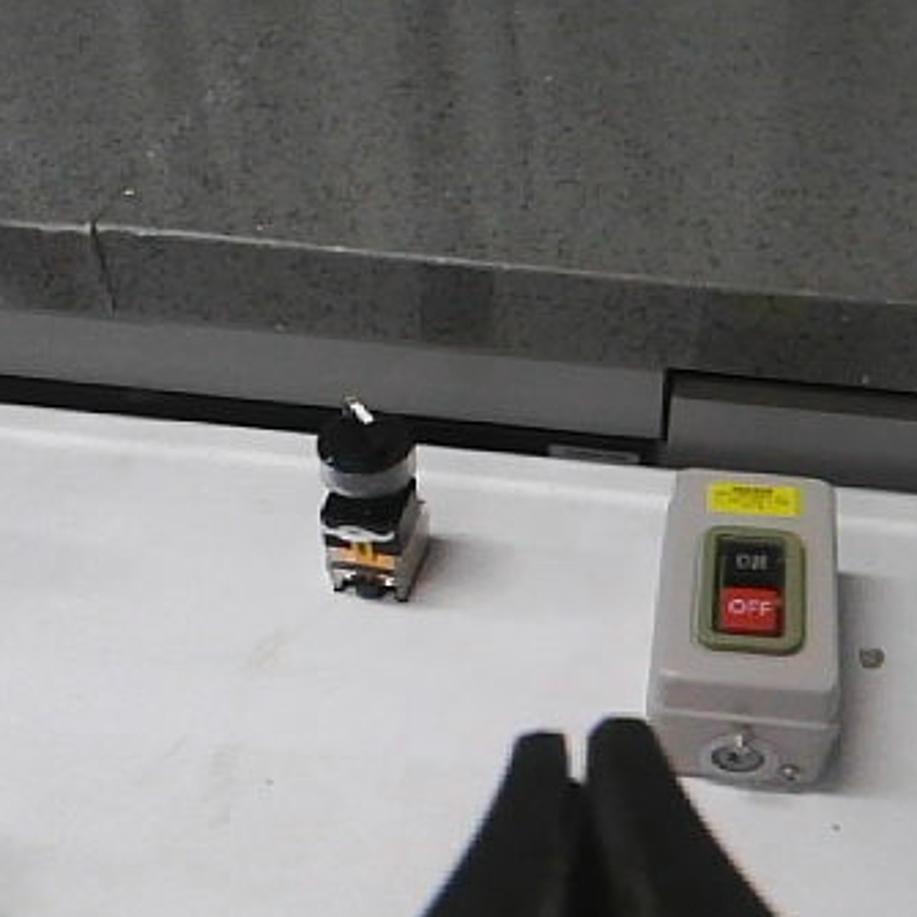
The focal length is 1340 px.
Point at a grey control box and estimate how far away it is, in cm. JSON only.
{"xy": [748, 630], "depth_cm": 41.8}
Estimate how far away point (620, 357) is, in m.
0.51
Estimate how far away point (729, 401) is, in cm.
53.9
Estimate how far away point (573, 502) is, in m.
0.54
